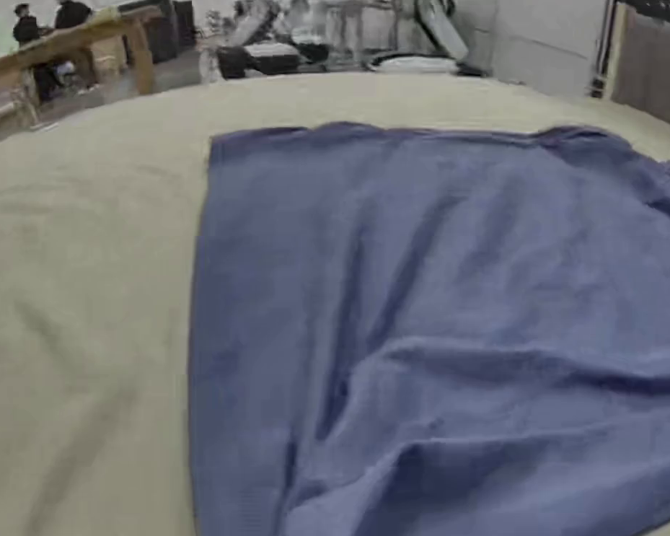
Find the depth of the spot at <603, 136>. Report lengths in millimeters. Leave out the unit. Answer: 443
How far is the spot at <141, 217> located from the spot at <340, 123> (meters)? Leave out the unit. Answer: 0.243
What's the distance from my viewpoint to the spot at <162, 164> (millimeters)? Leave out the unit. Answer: 416
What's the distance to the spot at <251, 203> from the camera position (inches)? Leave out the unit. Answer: 12.4
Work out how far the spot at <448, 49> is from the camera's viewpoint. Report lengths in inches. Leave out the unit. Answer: 94.2
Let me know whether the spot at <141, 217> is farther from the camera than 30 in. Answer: Nope
